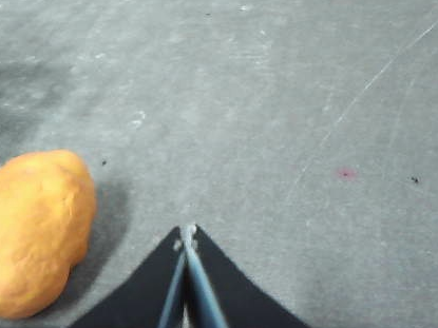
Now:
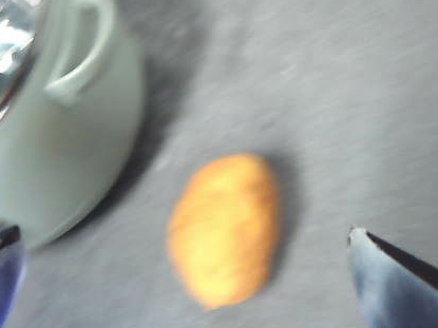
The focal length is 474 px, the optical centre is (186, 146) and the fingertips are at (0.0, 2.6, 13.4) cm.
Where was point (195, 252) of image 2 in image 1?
out of view
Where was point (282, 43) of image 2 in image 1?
[131, 105]
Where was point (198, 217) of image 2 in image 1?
out of view
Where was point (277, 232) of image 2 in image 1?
[88, 232]
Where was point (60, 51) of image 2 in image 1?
out of view
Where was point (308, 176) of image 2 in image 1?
[135, 201]
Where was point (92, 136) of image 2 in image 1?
out of view
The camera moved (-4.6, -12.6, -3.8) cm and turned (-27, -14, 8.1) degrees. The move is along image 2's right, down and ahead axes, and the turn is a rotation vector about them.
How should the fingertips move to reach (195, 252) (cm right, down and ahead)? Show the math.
Match in image 1: out of view, so can't triangulate
Estimated depth ~ 27.7 cm
Right of the camera = (x - centre x) * depth / focal length = (195 - 186) * 27.7 / 474 = 0.5 cm
Down from the camera = (y - centre y) * depth / focal length = (252 - 146) * 27.7 / 474 = 6.2 cm
Offset = (right, down, depth) - fingertips = (0.5, 6.2, 27.7) - (0.0, 2.6, 13.4) = (0.5, 3.6, 14.3) cm
Between the fingers? no
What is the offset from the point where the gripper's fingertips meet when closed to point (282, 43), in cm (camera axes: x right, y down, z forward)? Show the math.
Match in image 1: (131, 105)
Lens distortion: small
Corrected for the turn = (131, 105) rotated by (27, 14, -8.1) degrees = (226, -149)
Parallax in y = -149 - 43 = -192 px
Pixels from centre = -149 - 146 = -295 px
Depth = (focal length * move down - pixels from centre * move ahead) / parallax = (474 * (-12.6) - (-295) * (-3.8)) / (-192) = (-5972.4 - 1121) / (-192) = -7093.4 / (-192) = 36.9 cm
Right of the camera = (x - centre x) * depth / focal length = (282 - 186) * 36.9 / 474 = 7.5 cm
Down from the camera = (y - centre y) * depth / focal length = (43 - 146) * 36.9 / 474 = -8.0 cm
Offset = (right, down, depth) - fingertips = (7.5, -8.0, 36.9) - (0.0, 2.6, 13.4) = (7.5, -10.6, 23.5) cm
Between the fingers? no
